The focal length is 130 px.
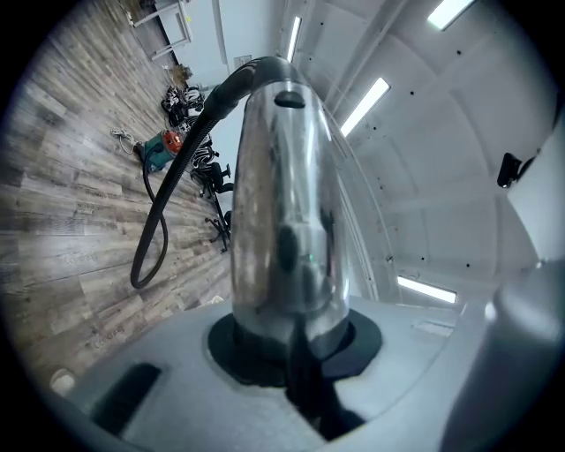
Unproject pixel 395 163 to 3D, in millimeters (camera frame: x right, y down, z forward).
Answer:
(2245, -1223, 2173)

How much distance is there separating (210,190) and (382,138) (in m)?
3.828

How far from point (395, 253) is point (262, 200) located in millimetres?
4274

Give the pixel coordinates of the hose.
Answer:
[151,238]

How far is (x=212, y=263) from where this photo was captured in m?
1.731

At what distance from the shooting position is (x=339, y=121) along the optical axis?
2.832m

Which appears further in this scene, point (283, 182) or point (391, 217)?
point (391, 217)

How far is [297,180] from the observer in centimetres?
6.1

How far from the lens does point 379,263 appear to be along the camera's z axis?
313.3cm

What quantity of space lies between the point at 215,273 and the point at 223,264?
410 mm

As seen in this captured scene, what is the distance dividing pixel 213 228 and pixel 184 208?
2.636ft

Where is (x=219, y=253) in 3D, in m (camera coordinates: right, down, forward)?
(-1.159, 0.531, 2.112)

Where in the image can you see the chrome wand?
(287, 221)

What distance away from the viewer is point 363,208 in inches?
124.19

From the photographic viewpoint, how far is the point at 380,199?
9.678 feet

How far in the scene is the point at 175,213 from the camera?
1278mm

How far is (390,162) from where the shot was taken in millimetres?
2277

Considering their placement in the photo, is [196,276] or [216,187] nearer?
[196,276]
